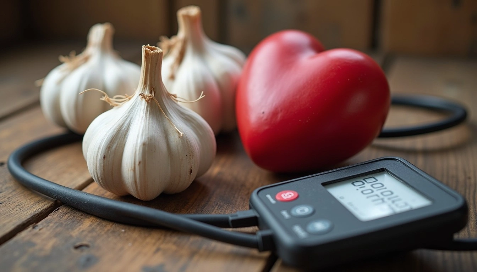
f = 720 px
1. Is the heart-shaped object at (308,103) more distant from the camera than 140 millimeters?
yes
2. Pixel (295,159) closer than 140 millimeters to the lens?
no
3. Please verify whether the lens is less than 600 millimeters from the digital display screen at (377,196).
yes
